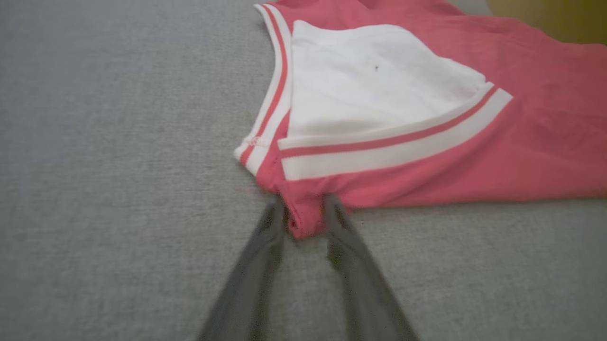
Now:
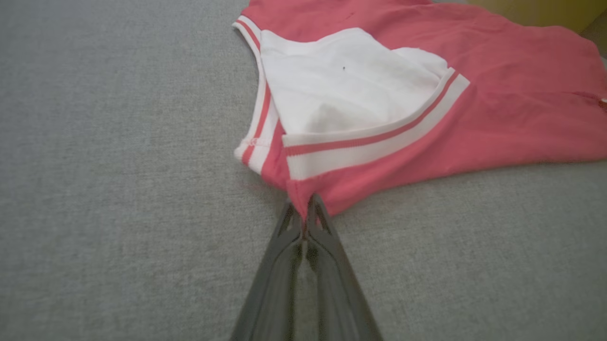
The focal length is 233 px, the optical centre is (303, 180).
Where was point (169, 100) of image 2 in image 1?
[173, 115]
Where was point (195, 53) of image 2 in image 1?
[206, 60]
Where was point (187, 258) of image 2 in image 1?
[181, 322]
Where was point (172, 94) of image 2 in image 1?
[177, 107]
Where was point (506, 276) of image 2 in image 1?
out of view
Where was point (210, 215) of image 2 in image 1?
[213, 264]
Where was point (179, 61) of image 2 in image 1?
[189, 70]
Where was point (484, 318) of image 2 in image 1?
out of view
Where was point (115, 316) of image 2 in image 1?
out of view
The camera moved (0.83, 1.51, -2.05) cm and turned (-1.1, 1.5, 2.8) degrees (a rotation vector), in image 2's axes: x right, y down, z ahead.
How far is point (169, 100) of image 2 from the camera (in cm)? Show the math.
Match in image 1: (173, 115)
Lens distortion: small
Corrected for the turn = (173, 115) rotated by (1.1, -1.5, -2.8) degrees = (161, 116)
Disparity in y = 116 − 100 = 16 px
Pixels from centre = 116 − 180 = -64 px
Depth = (focal length × move down − pixels from centre × move ahead) ÷ disparity = (233 × 1.51 − (-64) × (-2.05)) ÷ 16 = (351.83 − 131.2) ÷ 16 = 220.63 ÷ 16 = 13.8 cm
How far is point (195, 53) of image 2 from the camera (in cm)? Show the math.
Match in image 1: (206, 60)
Lens distortion: small
Corrected for the turn = (206, 60) rotated by (1.1, -1.5, -2.8) degrees = (192, 58)
Disparity in y = 58 − 53 = 5 px, too small to triangulate
Depth ≈ 15.7 cm
